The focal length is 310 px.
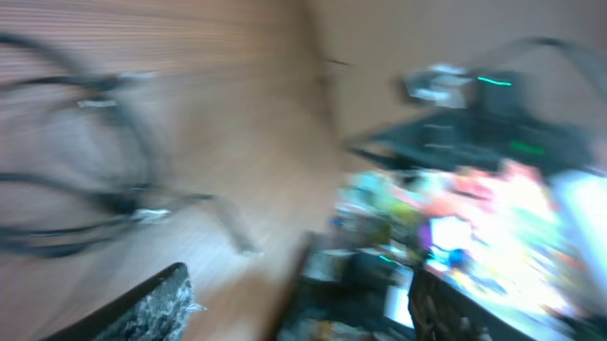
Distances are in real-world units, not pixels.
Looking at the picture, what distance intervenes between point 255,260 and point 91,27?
0.315 m

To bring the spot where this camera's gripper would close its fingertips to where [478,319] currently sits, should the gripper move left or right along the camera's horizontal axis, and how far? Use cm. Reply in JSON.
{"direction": "right", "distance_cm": 3.7}

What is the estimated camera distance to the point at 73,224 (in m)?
0.206

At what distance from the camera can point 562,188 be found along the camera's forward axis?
371 mm

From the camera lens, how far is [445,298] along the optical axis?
0.250ft

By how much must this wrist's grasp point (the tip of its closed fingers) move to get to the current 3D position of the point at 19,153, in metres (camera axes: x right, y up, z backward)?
(-0.169, 0.044, -0.087)

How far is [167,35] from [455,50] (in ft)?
2.396

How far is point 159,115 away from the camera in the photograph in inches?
11.34

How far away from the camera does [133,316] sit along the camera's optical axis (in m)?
0.067

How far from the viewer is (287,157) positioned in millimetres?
565

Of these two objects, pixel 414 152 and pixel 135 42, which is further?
pixel 414 152

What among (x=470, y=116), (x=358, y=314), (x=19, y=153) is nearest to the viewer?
(x=19, y=153)

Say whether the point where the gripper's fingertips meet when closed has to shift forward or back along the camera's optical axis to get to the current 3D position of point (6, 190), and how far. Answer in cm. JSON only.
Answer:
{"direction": "forward", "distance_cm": 7.9}

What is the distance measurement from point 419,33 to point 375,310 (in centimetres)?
68.6

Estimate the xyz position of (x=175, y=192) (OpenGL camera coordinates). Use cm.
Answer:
(-12.5, -2.1, -29.7)

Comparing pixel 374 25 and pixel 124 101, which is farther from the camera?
pixel 374 25

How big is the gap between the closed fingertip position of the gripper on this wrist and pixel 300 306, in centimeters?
40.5

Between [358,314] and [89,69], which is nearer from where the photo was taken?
[89,69]

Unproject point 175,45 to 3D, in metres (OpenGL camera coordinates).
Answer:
(-0.134, 0.130, -0.318)

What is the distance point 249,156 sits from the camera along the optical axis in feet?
1.437

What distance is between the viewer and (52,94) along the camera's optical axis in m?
0.202

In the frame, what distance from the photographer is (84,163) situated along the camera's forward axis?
0.217 metres

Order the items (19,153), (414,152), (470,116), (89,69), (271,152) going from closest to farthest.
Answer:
(19,153), (89,69), (414,152), (470,116), (271,152)

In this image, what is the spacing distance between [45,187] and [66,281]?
63 millimetres

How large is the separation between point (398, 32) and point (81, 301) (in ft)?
2.768

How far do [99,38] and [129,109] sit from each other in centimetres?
5.7

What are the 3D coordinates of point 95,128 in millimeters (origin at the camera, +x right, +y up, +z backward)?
(-156, 32, -227)
